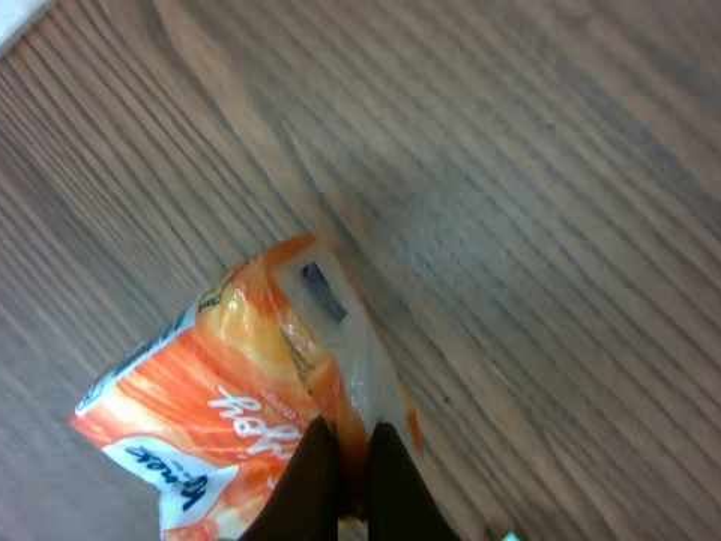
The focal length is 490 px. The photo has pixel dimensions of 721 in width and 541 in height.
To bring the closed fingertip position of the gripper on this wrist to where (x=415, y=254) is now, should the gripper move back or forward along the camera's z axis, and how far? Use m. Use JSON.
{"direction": "forward", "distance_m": 0.072}

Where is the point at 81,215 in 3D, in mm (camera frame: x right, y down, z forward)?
(-94, -18, 163)

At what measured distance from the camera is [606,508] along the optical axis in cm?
17.4

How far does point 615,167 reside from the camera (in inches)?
6.56

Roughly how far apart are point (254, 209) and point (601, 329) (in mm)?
127

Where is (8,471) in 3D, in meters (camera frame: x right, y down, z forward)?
(-0.123, 0.070, 0.169)

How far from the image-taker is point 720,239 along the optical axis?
169mm

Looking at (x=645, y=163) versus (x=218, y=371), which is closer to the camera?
(x=218, y=371)

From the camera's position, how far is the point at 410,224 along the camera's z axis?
16.6cm

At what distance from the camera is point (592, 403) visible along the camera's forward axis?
0.563ft

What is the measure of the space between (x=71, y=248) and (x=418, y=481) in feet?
0.483

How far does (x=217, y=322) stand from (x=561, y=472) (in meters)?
0.140

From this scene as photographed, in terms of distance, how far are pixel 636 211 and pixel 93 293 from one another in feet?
0.618

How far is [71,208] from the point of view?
0.163m

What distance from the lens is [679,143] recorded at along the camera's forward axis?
0.547 ft

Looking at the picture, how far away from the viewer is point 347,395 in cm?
9.1

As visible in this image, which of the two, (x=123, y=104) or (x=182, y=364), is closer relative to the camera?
(x=182, y=364)

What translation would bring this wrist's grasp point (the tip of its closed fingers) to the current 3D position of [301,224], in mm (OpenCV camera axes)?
(-20, -50, 70)

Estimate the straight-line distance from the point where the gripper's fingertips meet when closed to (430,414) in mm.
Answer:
81

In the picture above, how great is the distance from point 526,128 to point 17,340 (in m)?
0.189

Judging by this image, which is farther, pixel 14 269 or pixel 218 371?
pixel 14 269

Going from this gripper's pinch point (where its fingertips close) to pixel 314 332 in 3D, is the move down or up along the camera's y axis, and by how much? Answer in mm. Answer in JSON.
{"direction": "up", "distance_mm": 22}

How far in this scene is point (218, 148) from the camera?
0.163 metres

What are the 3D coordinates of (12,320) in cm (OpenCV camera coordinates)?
(-11.9, 1.7, 16.5)

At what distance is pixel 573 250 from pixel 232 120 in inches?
4.88
